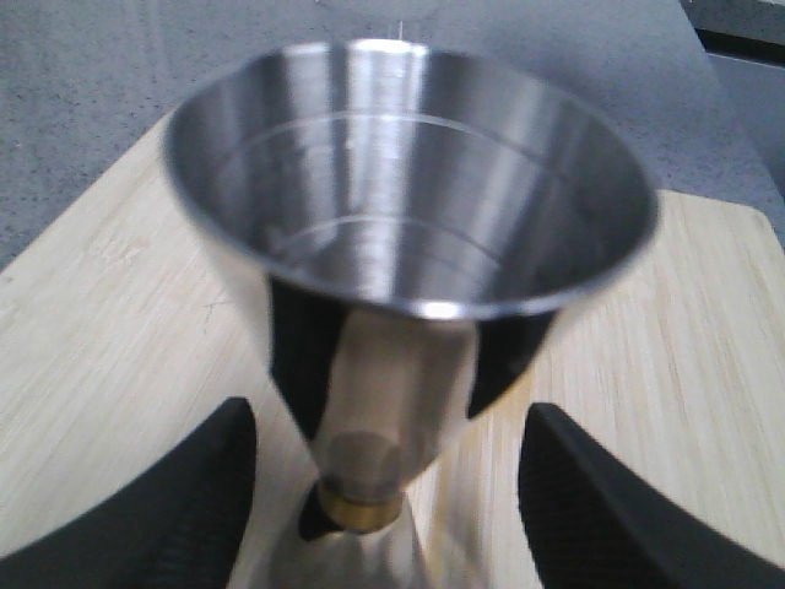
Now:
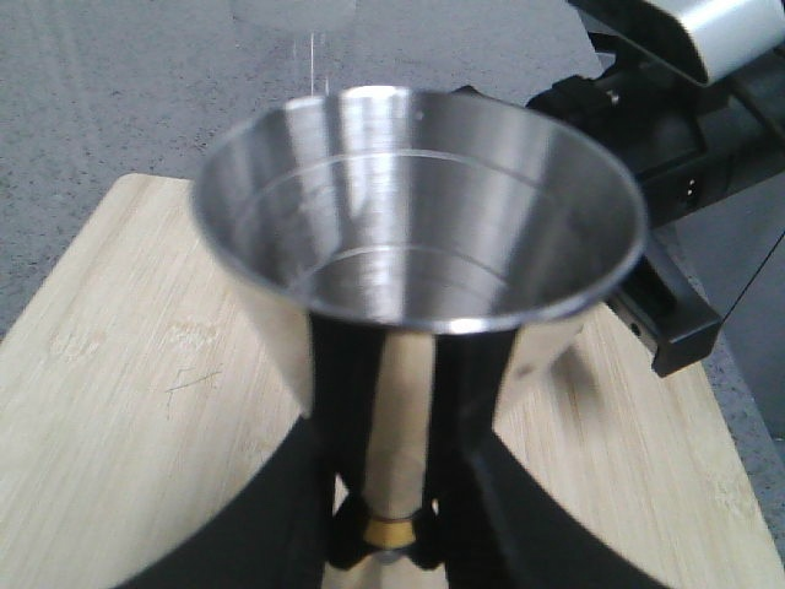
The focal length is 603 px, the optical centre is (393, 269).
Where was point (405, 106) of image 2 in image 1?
moved
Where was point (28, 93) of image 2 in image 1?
[104, 24]
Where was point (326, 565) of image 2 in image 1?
on the gripper
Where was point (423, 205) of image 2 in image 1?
moved
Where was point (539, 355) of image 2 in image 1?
moved
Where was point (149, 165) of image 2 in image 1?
hidden
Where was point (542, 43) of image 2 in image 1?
[639, 27]
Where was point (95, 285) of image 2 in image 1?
[144, 194]
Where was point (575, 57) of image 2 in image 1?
[675, 42]
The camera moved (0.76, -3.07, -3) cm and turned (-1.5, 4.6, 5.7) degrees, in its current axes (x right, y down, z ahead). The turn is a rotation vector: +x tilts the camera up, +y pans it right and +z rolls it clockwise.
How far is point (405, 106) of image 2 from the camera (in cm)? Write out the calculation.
Match in image 1: it moved, so can't triangulate
Estimated depth ≈ 8.3 cm
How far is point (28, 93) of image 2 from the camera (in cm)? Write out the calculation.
Match in image 1: (104, 24)
Lens distortion: small
With the camera's turn undone = (104, 24) rotated by (1.5, -4.6, -5.7) degrees = (13, 28)
Parallax in y = 28 − 93 = -65 px
Pixels from centre = 28 − 269 = -241 px
Depth = (focal length × move down − pixels from centre × move ahead) ÷ parallax = (603 × (-3.07) − (-241) × (-3)) ÷ (-65) = (-1851.21 − 723) ÷ (-65) = -2574.21 ÷ (-65) = 39.6 cm
